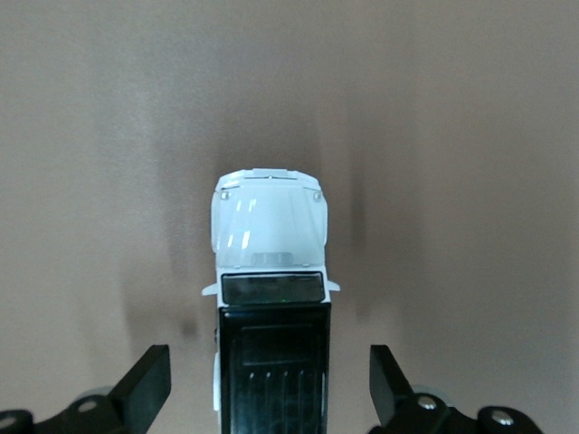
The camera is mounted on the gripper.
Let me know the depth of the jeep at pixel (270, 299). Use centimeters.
13.2 centimeters
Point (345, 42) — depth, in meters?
0.165 meters
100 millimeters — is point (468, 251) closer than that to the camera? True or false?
False
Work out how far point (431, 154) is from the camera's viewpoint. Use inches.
7.0 inches
